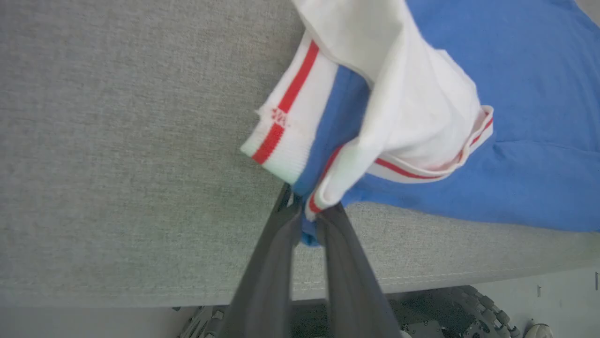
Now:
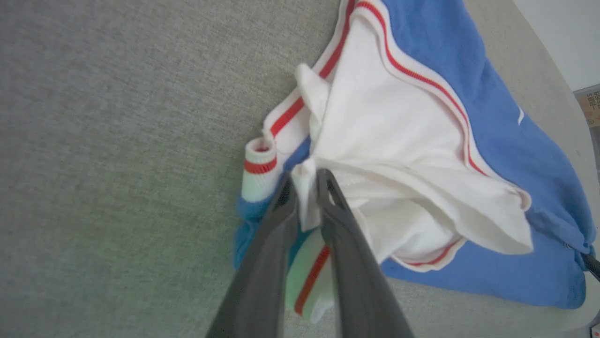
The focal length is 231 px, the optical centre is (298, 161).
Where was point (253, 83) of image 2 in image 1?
[241, 72]
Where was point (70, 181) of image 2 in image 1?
[125, 177]
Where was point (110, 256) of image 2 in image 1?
[166, 225]
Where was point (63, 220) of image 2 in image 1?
[128, 205]
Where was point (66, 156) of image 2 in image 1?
[118, 160]
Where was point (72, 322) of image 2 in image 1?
[150, 277]
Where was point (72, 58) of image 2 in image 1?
[103, 87]
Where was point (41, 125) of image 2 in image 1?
[96, 141]
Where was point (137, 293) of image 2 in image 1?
[190, 250]
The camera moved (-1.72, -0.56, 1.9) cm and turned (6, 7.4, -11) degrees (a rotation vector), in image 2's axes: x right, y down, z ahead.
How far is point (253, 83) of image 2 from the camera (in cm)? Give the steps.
Match in image 1: (241, 72)
Lens distortion: small
Corrected for the turn = (241, 72) rotated by (-6, -7.4, 11) degrees = (227, 84)
Shift in x = 227 - 253 = -26 px
Pixels from centre = 227 - 298 = -71 px
Depth = (focal length * move right - pixels from centre * move ahead) / shift = (231 * (-1.72) - (-71) * 1.9) / (-26) = (-397.32 - (-134.9)) / (-26) = -262.42 / (-26) = 10.1 cm
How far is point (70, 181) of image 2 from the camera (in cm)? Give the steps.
Match in image 1: (125, 177)
Lens distortion: too large to triangulate
Depth ~ 7.5 cm
